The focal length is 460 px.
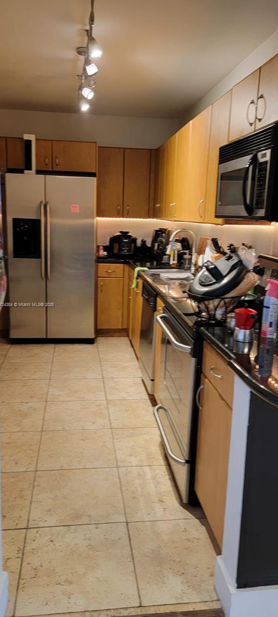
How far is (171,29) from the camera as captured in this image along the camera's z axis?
2850mm

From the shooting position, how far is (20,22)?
2.85 meters

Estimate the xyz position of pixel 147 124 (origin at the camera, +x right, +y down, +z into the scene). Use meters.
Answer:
(0.10, -2.20, 5.46)

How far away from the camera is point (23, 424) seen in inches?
120

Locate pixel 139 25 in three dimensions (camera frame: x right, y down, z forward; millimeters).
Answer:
(2, -1746, 2817)

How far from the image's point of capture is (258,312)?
211 cm

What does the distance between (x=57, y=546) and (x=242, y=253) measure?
4.87 feet

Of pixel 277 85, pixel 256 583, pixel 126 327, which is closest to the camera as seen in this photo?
pixel 256 583

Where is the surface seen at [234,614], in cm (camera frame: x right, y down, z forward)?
(32, 104, 156)

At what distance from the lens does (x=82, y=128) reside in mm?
5342

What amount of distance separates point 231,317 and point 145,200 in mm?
3718

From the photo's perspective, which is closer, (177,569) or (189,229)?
(177,569)

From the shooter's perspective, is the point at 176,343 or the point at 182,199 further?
the point at 182,199

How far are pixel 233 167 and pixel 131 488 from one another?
1749 mm

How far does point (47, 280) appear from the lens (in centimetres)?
477

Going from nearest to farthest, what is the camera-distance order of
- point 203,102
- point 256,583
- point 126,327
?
point 256,583 < point 203,102 < point 126,327

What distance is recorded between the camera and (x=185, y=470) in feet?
7.08

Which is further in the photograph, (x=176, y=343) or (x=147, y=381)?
(x=147, y=381)

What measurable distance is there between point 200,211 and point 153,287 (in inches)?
25.2

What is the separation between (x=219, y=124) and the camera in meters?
2.83

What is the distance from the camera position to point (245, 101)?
234cm

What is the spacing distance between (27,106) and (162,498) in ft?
14.2

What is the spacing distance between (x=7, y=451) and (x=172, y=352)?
1.15 m
